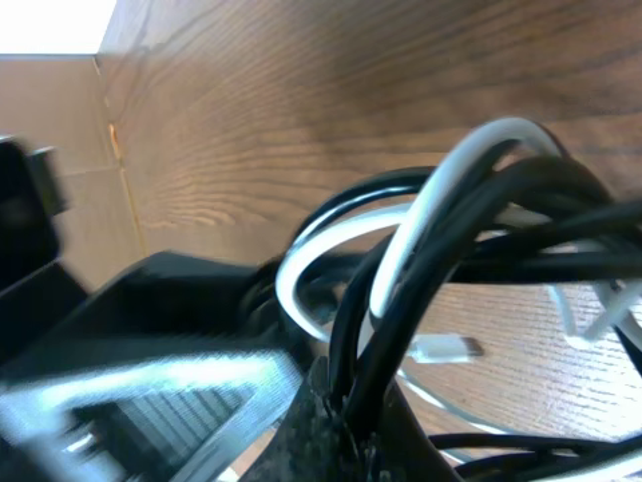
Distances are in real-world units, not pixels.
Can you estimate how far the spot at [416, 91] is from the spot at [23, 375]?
About 210 mm, straight-line.
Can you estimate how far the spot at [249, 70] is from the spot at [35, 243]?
About 275 mm, straight-line.
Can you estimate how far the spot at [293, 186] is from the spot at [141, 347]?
About 258 mm, straight-line.
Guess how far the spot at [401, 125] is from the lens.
It's about 248 mm away.
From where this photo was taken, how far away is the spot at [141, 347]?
117 mm.
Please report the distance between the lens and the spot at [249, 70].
377 mm from the camera.
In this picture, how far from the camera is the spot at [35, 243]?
149 mm, roughly.
